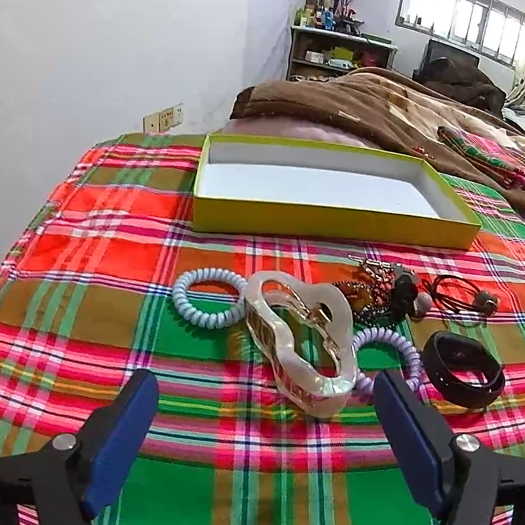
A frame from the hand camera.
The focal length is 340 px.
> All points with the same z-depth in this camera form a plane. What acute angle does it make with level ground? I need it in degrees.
49 deg
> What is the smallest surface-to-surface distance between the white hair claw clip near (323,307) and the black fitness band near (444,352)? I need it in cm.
5 centimeters
